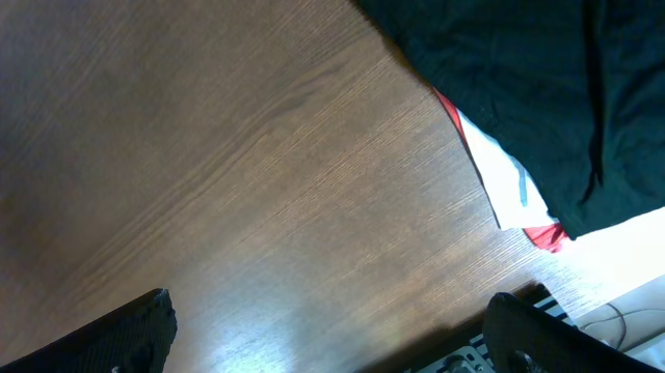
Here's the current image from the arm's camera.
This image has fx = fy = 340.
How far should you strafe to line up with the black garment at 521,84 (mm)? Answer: right: 166
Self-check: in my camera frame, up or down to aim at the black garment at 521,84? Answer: up
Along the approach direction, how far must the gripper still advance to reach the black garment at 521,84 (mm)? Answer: 233
